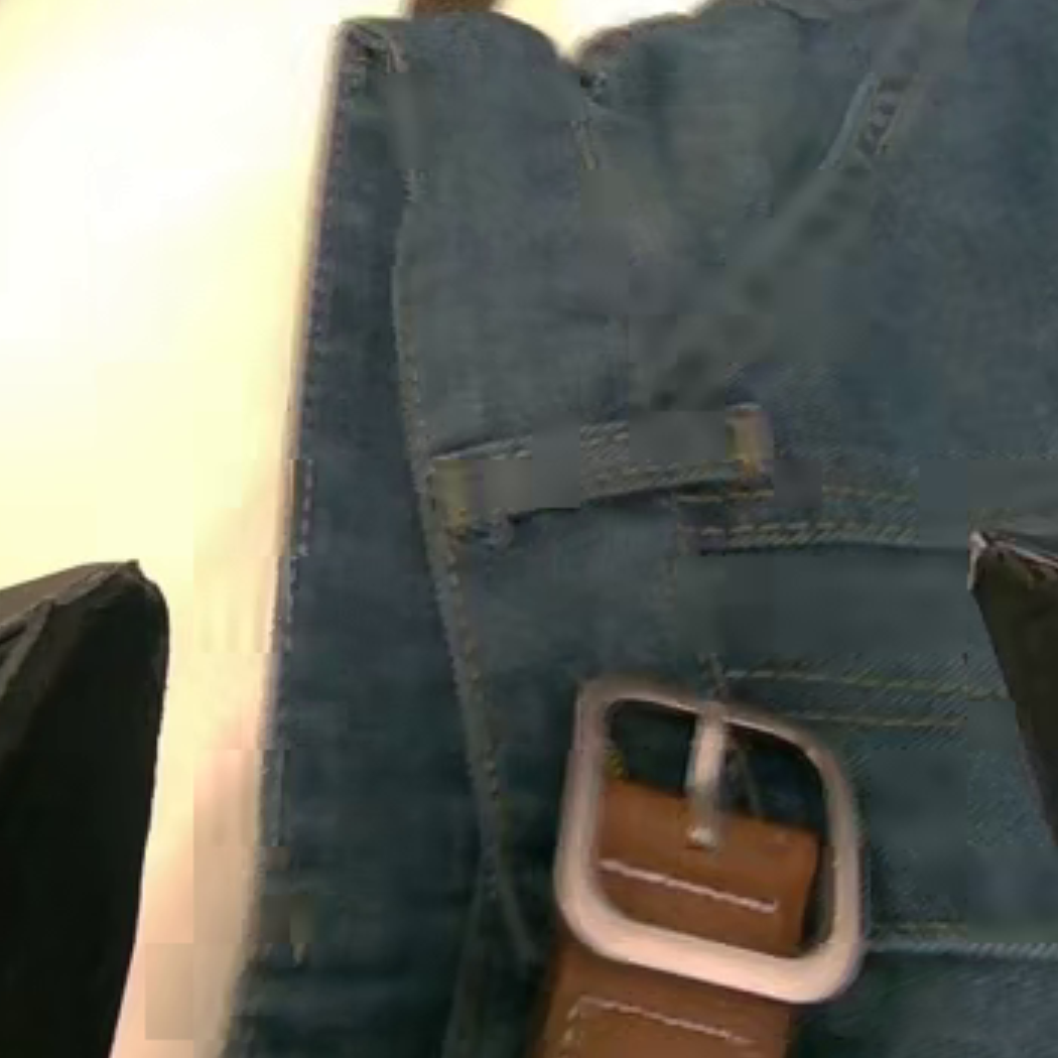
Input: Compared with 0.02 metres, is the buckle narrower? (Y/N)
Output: N
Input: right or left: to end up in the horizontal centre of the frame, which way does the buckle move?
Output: left
